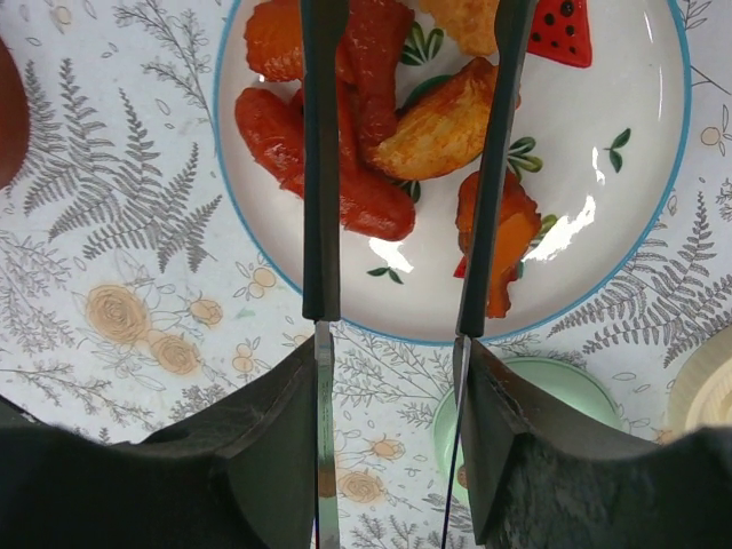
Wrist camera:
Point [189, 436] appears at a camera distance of 7.1 cm.
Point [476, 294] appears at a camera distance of 11.9 cm.
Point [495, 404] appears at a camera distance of 8.6 cm.
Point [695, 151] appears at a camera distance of 21.9 cm.
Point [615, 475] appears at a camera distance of 4.2 cm.
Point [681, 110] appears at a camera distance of 19.6 cm.
